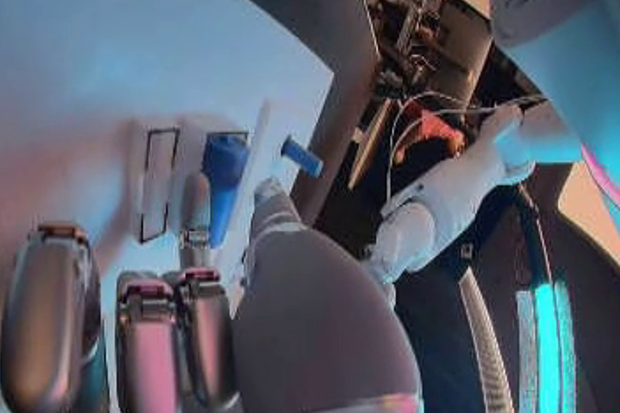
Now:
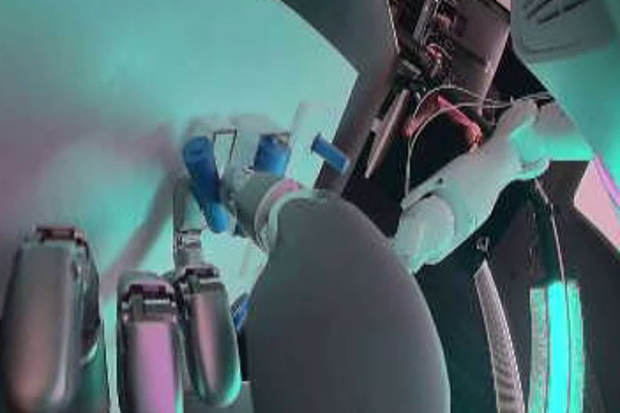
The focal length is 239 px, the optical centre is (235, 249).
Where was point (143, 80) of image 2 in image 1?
[68, 74]
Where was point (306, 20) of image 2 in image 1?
[268, 12]
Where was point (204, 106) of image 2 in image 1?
[142, 102]
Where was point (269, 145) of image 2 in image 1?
[225, 145]
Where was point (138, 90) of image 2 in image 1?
[62, 86]
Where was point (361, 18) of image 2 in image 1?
[335, 17]
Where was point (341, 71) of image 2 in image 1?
[314, 72]
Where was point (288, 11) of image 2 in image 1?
[245, 0]
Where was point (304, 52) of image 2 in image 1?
[267, 46]
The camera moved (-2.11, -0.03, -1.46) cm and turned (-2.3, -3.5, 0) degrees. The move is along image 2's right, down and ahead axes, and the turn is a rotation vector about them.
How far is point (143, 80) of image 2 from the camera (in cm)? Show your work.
In image 1: (68, 74)
Lens distortion: too large to triangulate
Depth ~ 8.2 cm
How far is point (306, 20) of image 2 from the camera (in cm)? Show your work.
In image 1: (268, 12)
Lens distortion: too large to triangulate
Depth ~ 13.5 cm
